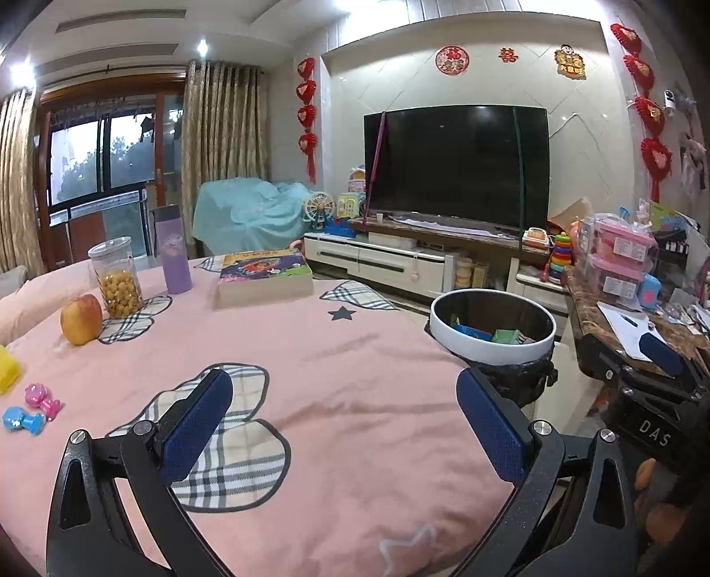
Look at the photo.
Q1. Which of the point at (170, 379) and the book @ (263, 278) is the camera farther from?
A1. The book @ (263, 278), it's more distant.

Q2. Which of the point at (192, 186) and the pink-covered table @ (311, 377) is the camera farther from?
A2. The point at (192, 186), it's more distant.

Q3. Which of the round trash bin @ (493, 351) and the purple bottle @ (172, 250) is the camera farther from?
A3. The purple bottle, it's more distant.

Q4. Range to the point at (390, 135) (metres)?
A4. Looks like 1.537 m.

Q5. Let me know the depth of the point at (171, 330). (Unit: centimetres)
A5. Roughly 37.6 cm from the viewpoint.

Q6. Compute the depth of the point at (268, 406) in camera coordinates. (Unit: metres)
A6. It's about 0.247 m away.

